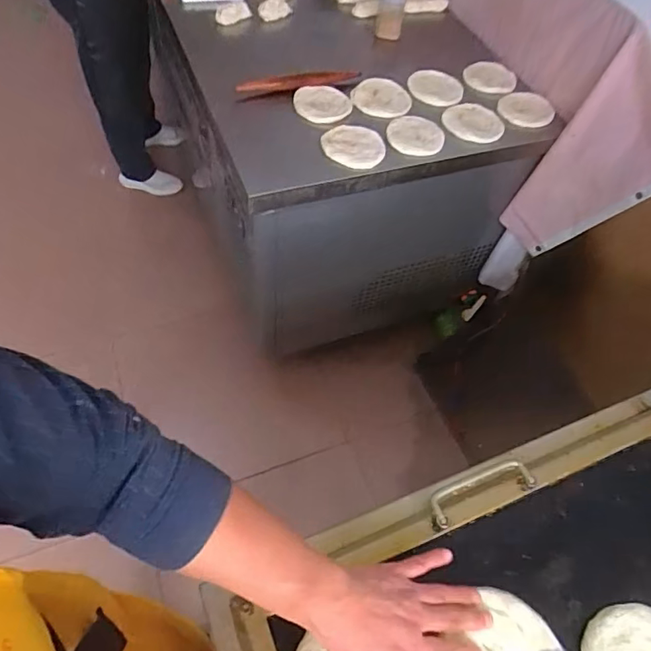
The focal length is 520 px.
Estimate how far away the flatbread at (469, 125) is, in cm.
117.5
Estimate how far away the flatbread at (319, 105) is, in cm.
116.4
